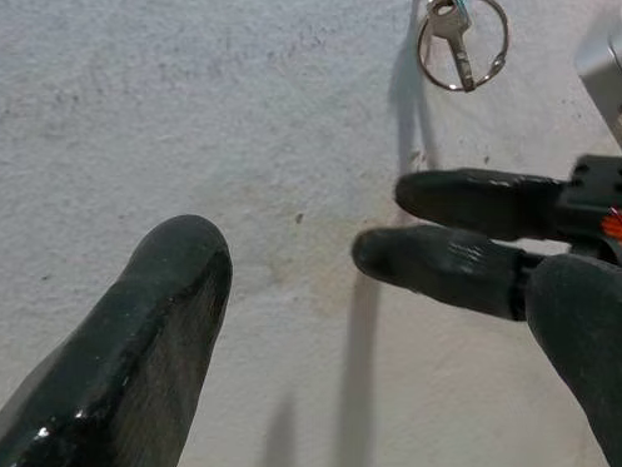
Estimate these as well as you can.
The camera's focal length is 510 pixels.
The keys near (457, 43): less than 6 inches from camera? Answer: nope
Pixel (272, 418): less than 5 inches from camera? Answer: nope
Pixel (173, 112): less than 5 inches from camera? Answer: nope
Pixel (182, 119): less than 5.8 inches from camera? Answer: nope
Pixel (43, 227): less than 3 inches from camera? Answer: nope
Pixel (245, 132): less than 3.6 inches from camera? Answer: nope
